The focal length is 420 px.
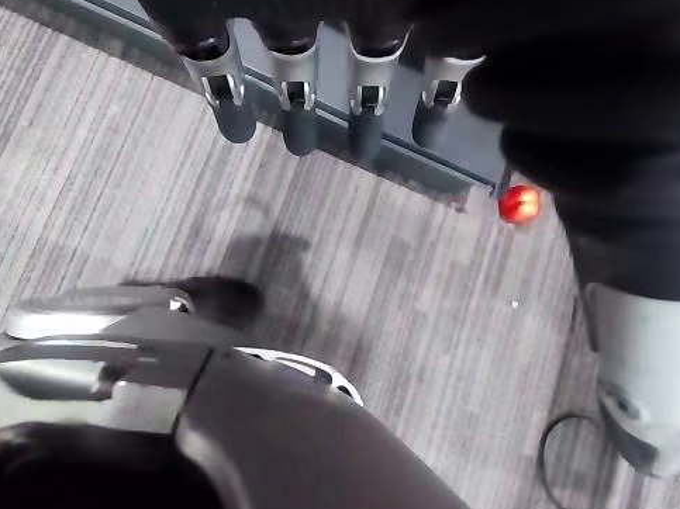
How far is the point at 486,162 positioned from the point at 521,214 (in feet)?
0.501

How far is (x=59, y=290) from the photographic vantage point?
51.2 cm

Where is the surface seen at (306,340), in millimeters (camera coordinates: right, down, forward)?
(-45, 117, 578)

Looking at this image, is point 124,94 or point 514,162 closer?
point 514,162

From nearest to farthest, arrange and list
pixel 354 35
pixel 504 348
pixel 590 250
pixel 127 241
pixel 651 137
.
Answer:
pixel 651 137 < pixel 590 250 < pixel 354 35 < pixel 127 241 < pixel 504 348

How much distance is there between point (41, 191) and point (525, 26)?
59.3cm

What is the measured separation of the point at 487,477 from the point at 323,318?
34.2cm

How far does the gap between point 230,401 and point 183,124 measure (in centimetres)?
50.8

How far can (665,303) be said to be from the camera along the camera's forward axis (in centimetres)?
8.0

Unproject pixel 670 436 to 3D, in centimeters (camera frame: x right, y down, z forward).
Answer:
(7.9, 4.3, 10.1)

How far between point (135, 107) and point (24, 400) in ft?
1.666

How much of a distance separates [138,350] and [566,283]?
0.677 metres

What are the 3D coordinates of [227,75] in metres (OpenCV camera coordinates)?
(-0.033, -0.053, 0.126)

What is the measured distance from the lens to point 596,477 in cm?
66.7

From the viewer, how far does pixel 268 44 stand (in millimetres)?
125

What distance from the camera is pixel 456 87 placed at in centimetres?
13.2

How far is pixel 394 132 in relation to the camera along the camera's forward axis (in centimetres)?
47.1

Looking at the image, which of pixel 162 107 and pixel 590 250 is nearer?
pixel 590 250

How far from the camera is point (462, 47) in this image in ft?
0.226

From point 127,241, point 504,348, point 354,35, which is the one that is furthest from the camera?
point 504,348

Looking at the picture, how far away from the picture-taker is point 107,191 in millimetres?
530

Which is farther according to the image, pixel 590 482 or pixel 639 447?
pixel 590 482

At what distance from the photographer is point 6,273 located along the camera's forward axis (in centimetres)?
50.0
